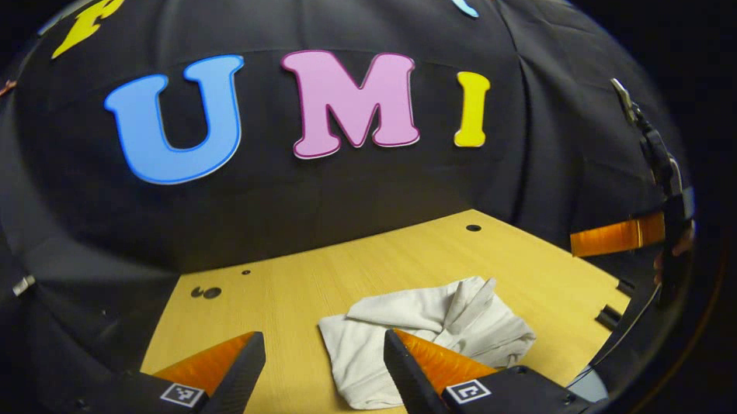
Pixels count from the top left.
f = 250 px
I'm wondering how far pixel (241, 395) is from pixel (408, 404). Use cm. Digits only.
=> 7
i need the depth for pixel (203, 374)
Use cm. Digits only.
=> 6
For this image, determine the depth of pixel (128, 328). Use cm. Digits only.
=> 36
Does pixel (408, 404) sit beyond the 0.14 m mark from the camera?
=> no
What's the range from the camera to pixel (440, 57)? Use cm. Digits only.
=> 53
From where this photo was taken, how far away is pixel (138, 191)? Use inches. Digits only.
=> 14
